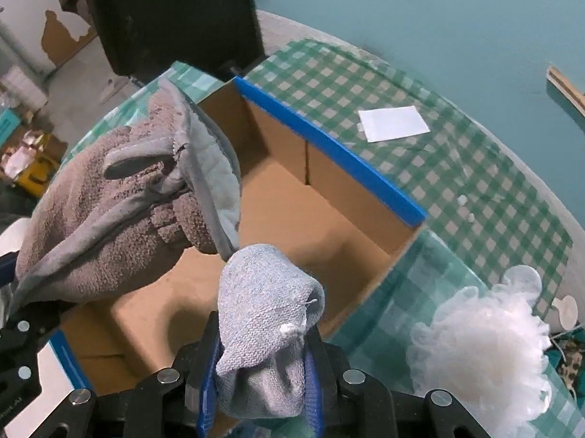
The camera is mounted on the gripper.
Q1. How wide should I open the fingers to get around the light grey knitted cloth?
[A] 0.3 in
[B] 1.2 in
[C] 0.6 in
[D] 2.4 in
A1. B

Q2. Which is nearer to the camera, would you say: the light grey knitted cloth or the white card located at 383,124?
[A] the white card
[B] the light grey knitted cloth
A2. B

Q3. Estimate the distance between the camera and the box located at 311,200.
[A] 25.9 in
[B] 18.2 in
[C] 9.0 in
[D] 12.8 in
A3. D

